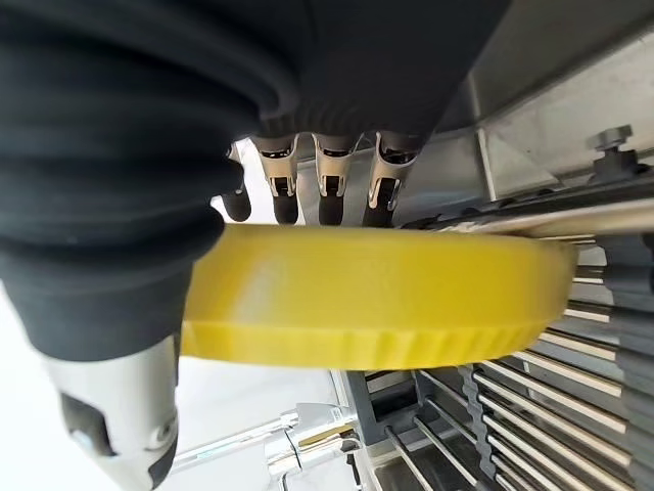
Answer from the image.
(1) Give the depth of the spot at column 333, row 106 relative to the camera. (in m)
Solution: Roughly 0.075m.
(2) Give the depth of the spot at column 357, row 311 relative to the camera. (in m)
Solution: Roughly 0.095m.
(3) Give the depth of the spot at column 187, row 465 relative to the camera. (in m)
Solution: Roughly 0.414m.
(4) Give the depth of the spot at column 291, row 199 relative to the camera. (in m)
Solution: Roughly 0.171m.
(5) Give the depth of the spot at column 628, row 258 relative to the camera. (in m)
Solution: Roughly 0.098m.
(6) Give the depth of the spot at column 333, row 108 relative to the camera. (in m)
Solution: Roughly 0.076m.
